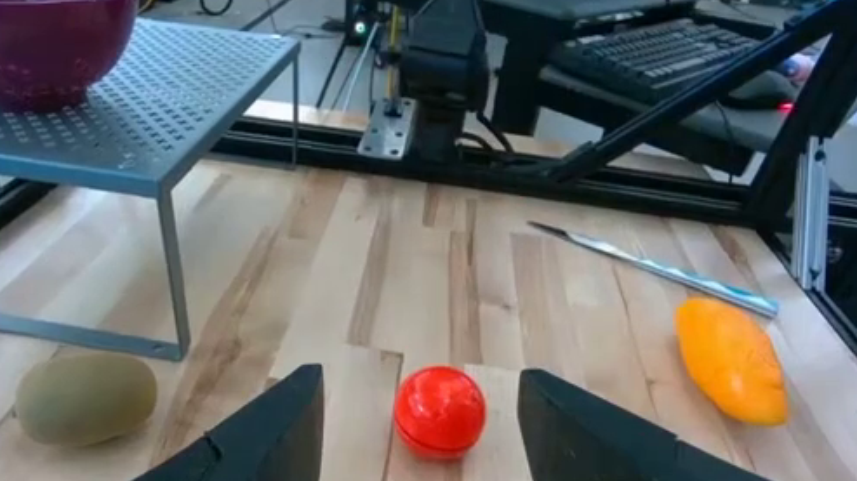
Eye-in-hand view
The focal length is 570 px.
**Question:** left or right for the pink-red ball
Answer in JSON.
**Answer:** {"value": "right"}

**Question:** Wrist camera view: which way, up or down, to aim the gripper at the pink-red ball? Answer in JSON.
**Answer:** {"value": "down"}

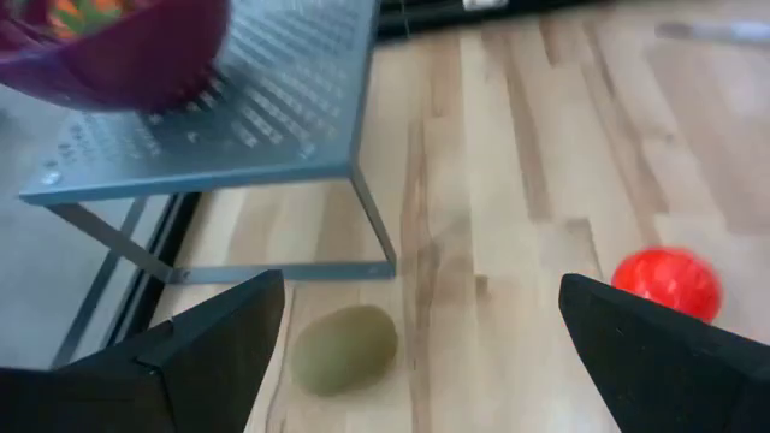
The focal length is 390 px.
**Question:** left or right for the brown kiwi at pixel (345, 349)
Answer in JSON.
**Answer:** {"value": "left"}

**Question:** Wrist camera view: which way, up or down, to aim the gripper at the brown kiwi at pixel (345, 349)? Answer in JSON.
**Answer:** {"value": "down"}

